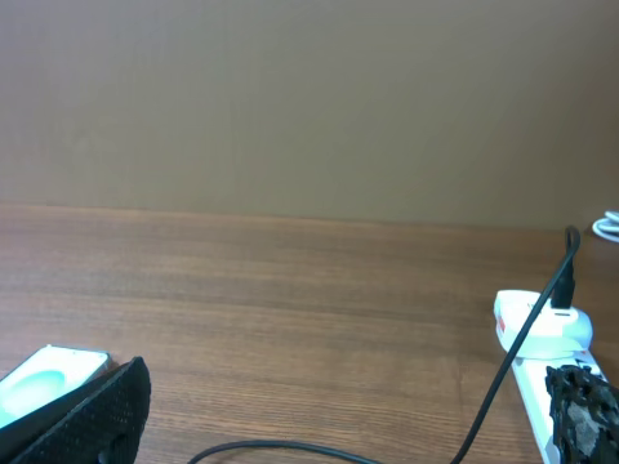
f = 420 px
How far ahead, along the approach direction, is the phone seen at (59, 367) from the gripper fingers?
0.190 meters
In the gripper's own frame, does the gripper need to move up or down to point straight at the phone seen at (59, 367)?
down
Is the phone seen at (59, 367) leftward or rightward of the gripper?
left
